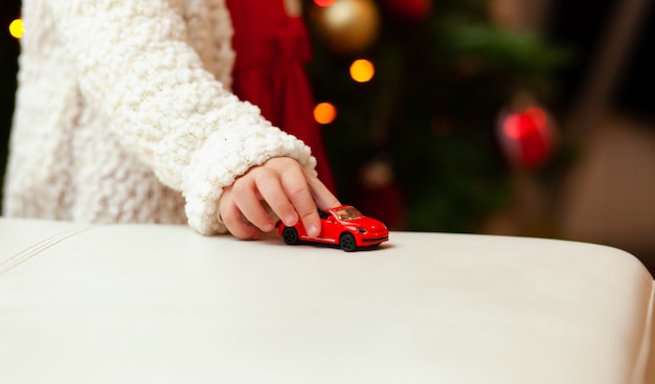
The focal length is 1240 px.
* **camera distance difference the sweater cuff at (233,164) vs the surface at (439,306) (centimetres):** 12.8
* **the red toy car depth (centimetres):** 69.4
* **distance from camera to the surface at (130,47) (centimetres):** 77.8
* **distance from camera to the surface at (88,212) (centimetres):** 87.9
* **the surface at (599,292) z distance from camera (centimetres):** 62.6
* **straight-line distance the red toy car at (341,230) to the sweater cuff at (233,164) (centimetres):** 7.7
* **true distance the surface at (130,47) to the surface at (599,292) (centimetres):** 33.3
